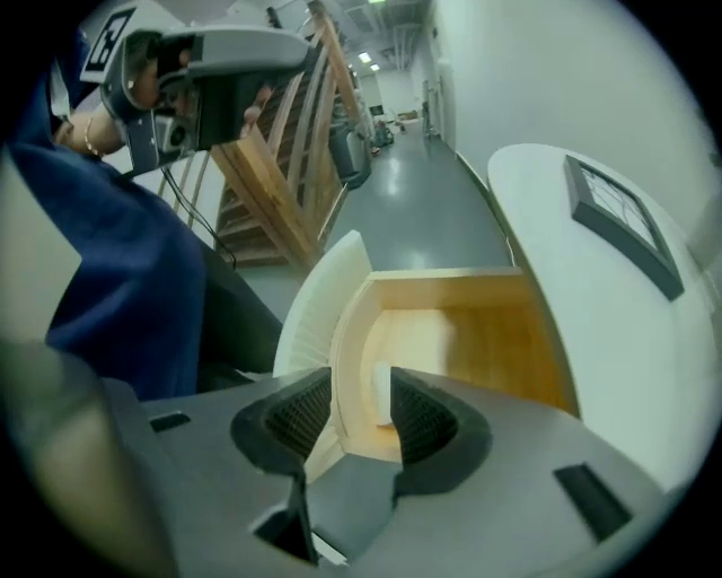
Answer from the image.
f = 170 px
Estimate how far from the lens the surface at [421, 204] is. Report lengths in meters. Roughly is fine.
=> That's 1.32 m.
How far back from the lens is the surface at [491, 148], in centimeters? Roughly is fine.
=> The surface at [491, 148] sits about 88 cm away.
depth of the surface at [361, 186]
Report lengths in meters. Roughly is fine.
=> Somewhere near 1.73 m.
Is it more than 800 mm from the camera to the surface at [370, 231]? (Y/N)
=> Y
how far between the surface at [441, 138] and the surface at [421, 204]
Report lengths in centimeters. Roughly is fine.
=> About 231 cm, straight-line.
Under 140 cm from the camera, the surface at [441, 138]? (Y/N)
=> N
